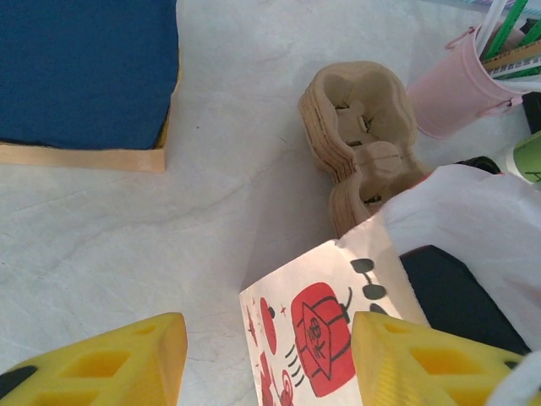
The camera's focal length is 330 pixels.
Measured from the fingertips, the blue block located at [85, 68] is thirty-three centimetres away.
